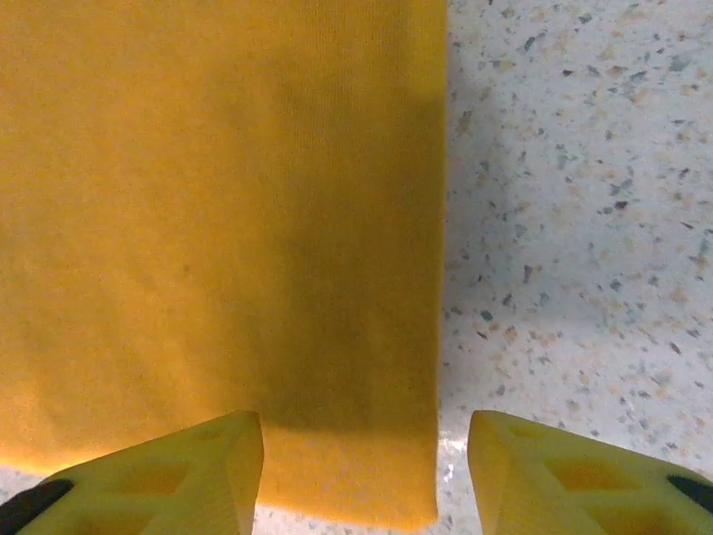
1. Find the depth of pixel <466, 33>. Give it in centimeters.
10.8 centimetres
2. How far apart, point to point, are pixel <466, 33> and pixel <256, 132> (centimeters)?
5.8 centimetres
3. Please report the distance between the lens and pixel <256, 132>. Give it in centimeters.
10.1 centimetres
4. From where this photo was taken, how far away is pixel <645, 416> (centimeters)?
11.5 centimetres
5. Compute the depth of pixel <1, 323> in camera coordinates. Give it in centimeters.
12.6 centimetres
6. what's the real distance pixel <162, 84> to pixel <160, 36>
Give it in centimeters.
1.2 centimetres
